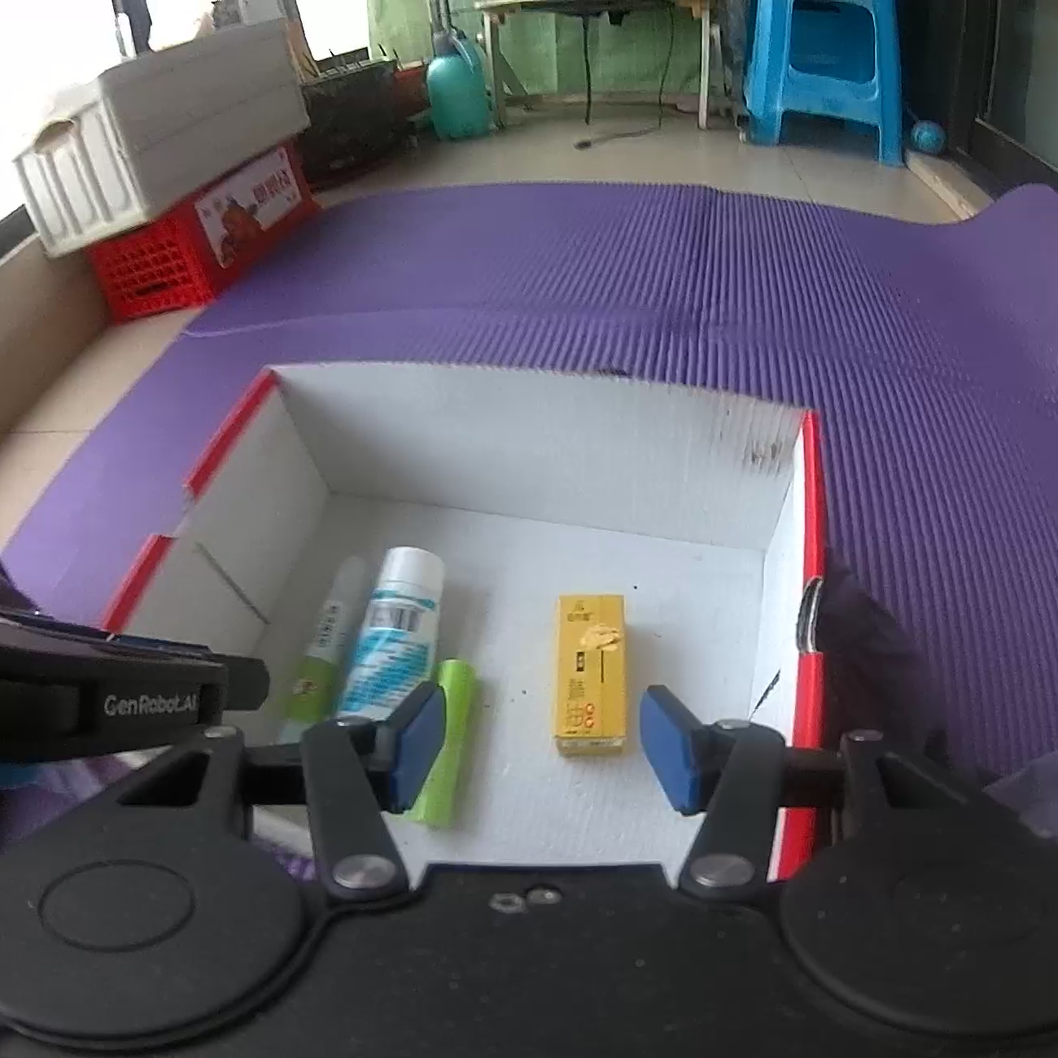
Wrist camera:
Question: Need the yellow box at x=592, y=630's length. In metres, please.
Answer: It measures roughly 0.072 metres.

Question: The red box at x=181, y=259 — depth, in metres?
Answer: About 0.642 metres.

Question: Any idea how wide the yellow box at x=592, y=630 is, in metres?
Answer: About 0.030 metres.

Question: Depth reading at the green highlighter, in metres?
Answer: About 0.248 metres from the camera.

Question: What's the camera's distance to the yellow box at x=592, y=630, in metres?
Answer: That's 0.273 metres.

